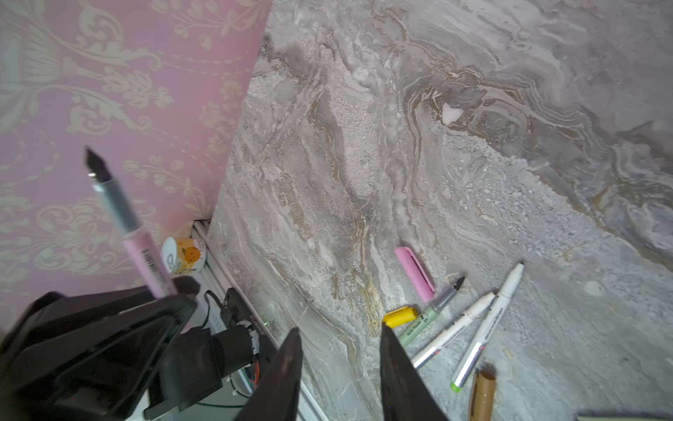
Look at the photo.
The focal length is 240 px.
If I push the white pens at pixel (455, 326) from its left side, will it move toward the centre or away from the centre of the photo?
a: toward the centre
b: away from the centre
b: away from the centre
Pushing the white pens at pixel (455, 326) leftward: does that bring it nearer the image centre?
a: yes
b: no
a: yes
